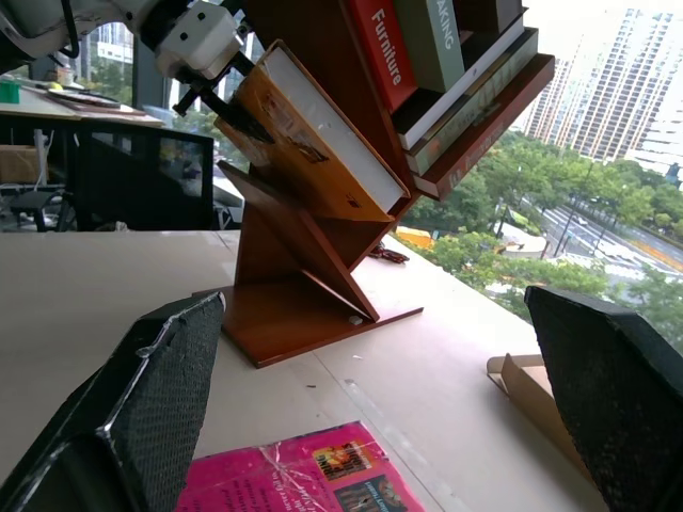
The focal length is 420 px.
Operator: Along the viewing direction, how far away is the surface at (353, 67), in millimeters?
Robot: approx. 352 mm
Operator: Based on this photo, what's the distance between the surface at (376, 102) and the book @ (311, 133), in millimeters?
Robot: approx. 74 mm
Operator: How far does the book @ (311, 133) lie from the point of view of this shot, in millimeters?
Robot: approx. 332 mm
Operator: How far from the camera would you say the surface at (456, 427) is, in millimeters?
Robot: approx. 404 mm
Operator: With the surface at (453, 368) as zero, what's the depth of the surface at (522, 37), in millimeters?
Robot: approx. -92 mm
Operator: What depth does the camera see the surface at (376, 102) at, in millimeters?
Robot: approx. 365 mm
